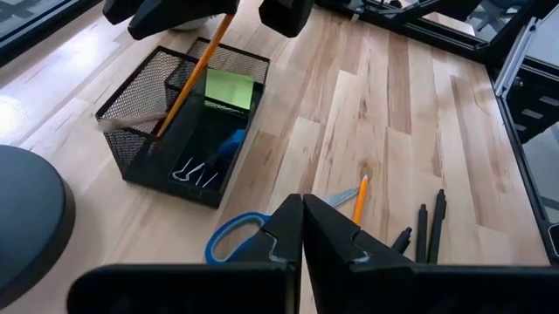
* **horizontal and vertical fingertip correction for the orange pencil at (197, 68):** 9 centimetres to the left, 5 centimetres up
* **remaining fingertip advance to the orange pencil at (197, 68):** 17 centimetres
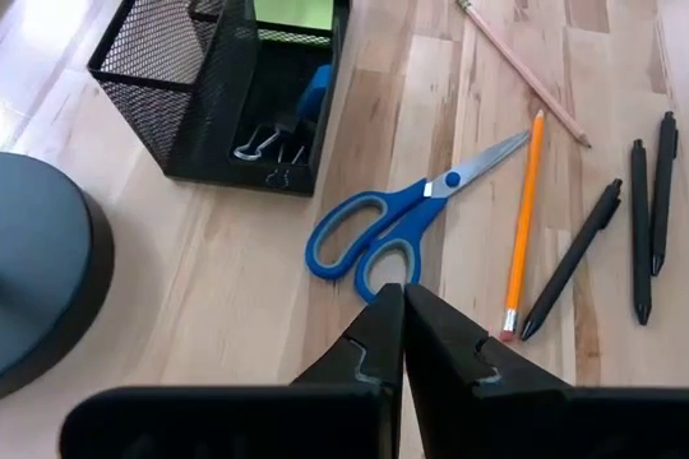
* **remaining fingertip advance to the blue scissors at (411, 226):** 16 centimetres
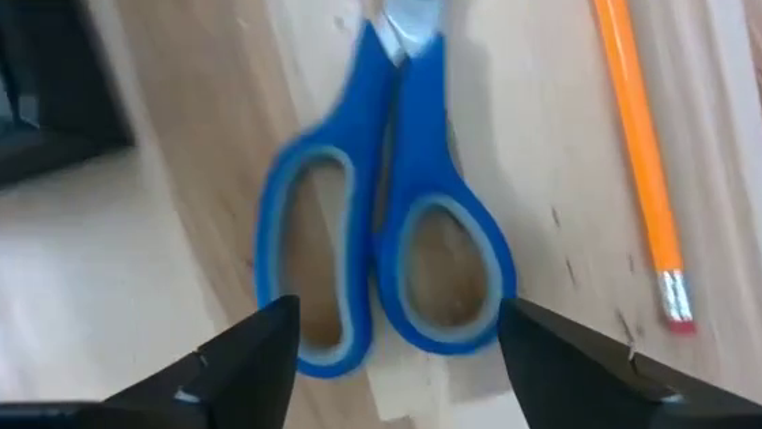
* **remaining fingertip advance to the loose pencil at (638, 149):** 3 centimetres
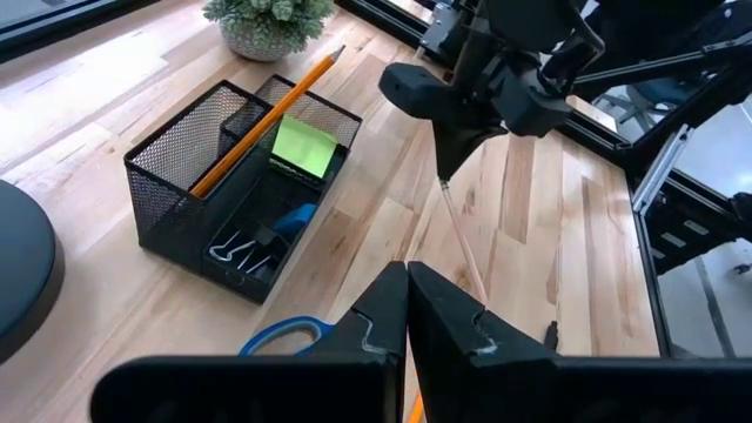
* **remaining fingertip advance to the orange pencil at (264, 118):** 18 centimetres
